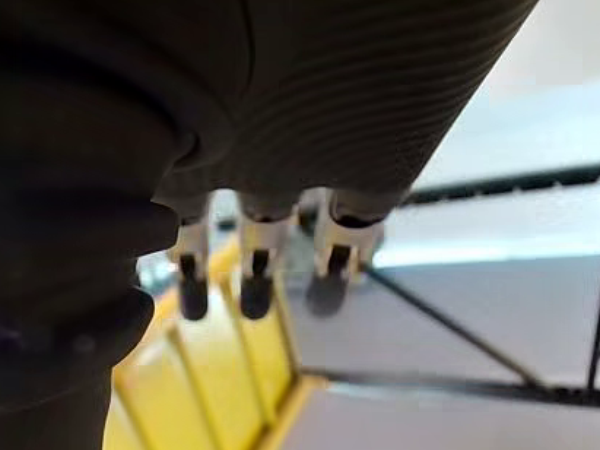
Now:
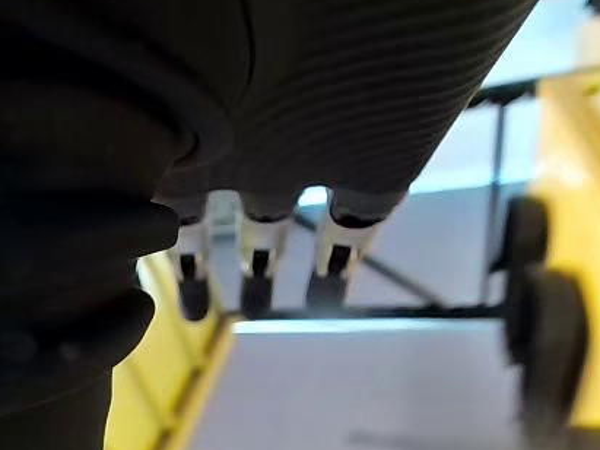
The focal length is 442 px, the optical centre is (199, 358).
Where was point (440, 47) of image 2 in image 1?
on the gripper
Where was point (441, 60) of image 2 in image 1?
on the gripper
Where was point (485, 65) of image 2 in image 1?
on the gripper
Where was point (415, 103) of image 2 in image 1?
on the gripper
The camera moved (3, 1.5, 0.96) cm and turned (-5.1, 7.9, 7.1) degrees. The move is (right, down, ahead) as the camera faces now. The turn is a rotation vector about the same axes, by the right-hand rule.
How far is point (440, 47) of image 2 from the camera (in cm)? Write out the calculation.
Same point in image 1: it moves with the camera, so can't triangulate
Depth by eye ≈ 6.0 cm
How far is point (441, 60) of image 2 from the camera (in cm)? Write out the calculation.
Same point in image 1: it moves with the camera, so can't triangulate
Depth by eye ≈ 6.2 cm
